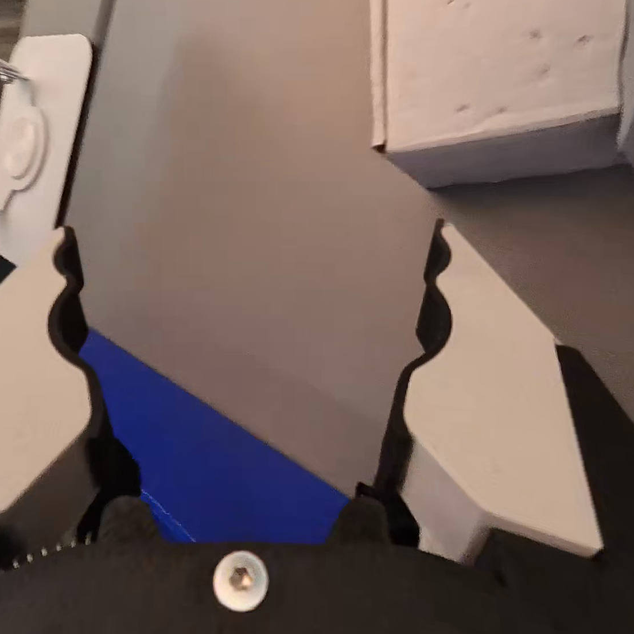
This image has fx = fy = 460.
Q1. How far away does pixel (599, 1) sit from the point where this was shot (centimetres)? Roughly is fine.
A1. ~13 centimetres

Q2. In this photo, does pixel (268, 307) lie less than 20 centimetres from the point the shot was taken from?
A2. No

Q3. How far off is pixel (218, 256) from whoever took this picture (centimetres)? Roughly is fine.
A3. ~29 centimetres

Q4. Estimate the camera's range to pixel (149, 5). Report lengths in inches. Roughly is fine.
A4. ~13 inches

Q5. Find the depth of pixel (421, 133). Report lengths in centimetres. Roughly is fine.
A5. ~16 centimetres

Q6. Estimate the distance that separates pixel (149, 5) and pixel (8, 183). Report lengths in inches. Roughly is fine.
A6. ~9 inches

